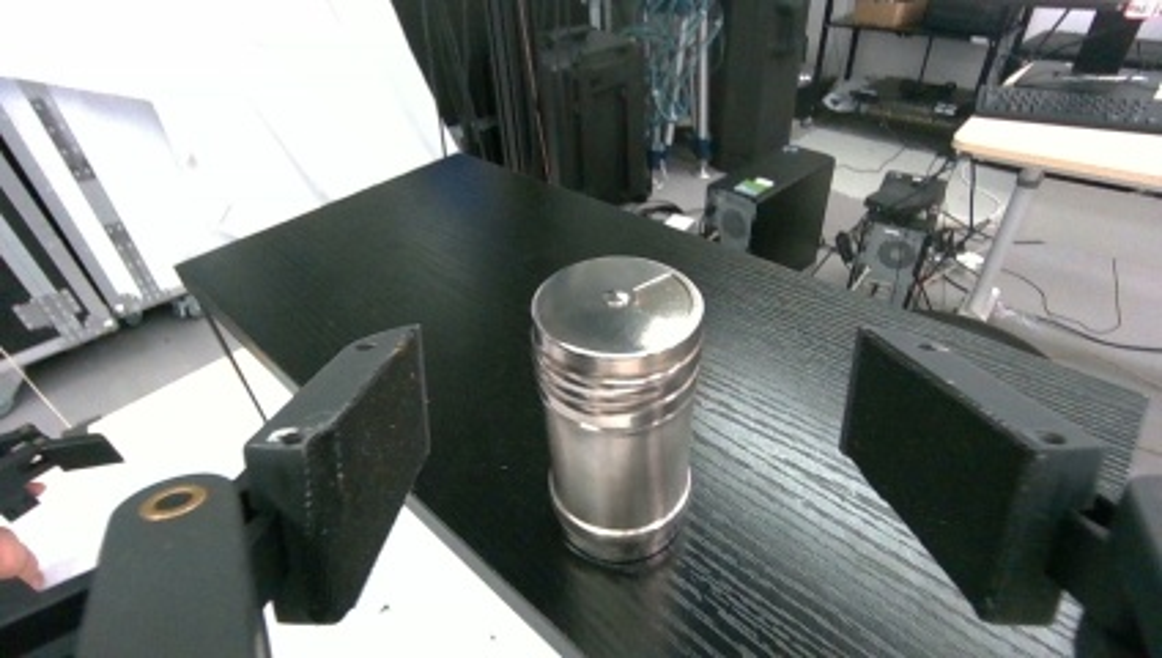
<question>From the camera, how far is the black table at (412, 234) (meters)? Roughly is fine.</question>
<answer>0.34 meters.</answer>
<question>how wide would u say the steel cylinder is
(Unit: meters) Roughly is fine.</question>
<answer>0.04 meters.</answer>
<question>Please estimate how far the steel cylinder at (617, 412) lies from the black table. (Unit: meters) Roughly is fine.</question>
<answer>0.24 meters.</answer>
